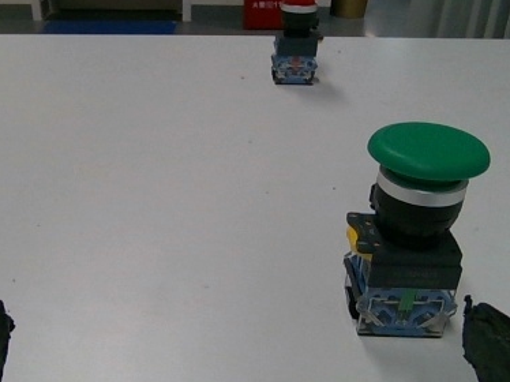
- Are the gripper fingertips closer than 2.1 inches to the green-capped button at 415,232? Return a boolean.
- false
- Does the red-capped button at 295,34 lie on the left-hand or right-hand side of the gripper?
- right
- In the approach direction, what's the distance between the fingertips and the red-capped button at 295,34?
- about 14.5 inches
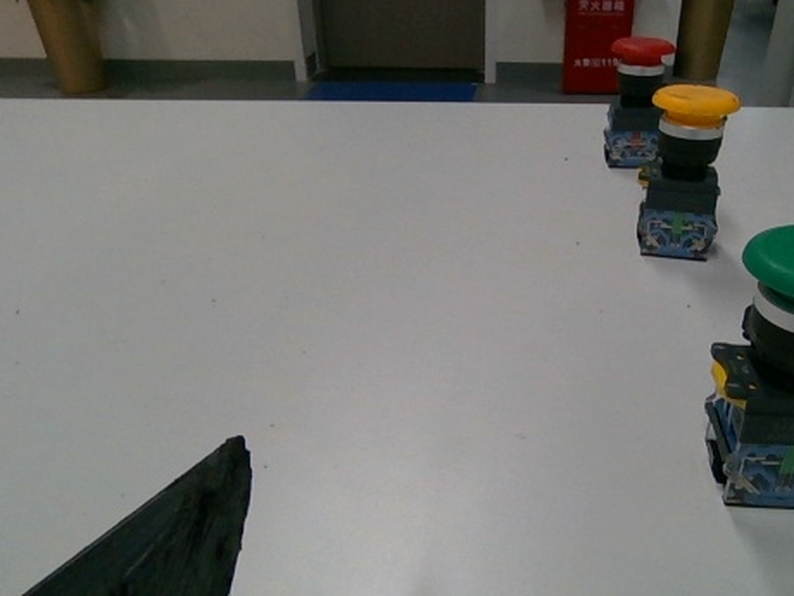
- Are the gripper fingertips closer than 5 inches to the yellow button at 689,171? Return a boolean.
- false
